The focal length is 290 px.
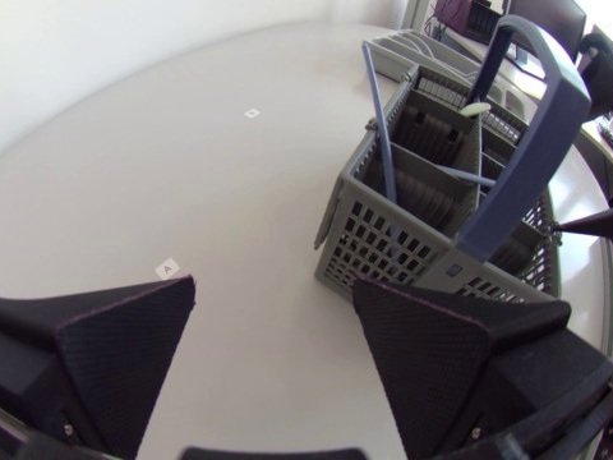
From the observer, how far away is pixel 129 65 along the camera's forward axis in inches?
15.29

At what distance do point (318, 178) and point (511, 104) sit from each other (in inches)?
23.85

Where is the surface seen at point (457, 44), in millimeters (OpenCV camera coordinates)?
(710, -800, 971)

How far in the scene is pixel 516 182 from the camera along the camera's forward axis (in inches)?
3.47

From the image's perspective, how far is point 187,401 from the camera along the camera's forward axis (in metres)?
0.165

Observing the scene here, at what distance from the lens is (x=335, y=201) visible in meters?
0.156

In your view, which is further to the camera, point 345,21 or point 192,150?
point 345,21

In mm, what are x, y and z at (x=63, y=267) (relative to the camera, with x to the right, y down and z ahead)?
(-222, 41, 197)

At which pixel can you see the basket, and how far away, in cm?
(387, 237), 15.1 cm

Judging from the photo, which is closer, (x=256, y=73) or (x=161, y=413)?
(x=161, y=413)

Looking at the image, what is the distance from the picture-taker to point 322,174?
0.305 meters

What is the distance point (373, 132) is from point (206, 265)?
164mm

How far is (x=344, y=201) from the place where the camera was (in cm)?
15.2

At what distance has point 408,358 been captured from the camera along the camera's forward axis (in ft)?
0.228

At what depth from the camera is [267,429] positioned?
164 millimetres

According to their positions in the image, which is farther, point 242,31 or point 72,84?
point 242,31

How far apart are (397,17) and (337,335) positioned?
151.1cm

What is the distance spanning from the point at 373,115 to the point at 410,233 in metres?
0.307
